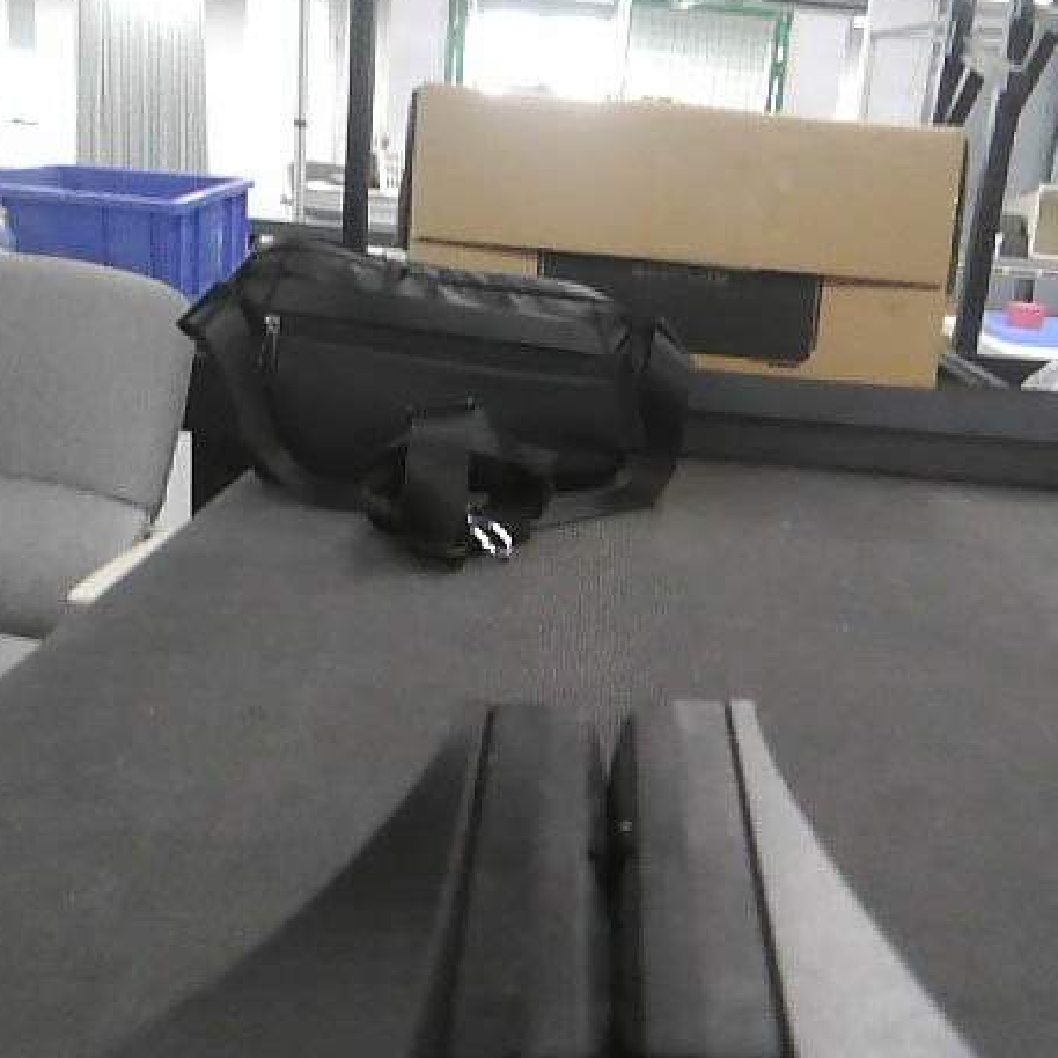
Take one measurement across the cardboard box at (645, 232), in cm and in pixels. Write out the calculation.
True span ≈ 46.0 cm
Opposite edges: (408, 211), (954, 260)
Span in the image = √((954 - 408)² + (260 - 211)²) = 548 px
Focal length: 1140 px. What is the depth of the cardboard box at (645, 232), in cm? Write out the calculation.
Distance = focal length × true span / span in the image = 1140 × 46.0 / 548 = 95.7 cm
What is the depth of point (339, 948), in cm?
7.6
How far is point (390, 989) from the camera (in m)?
0.07
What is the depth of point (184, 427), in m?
1.24
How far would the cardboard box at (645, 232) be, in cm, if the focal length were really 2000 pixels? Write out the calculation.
Distance = focal length × true span / span in the image = 2000 × 46.0 / 548 = 167.9 cm
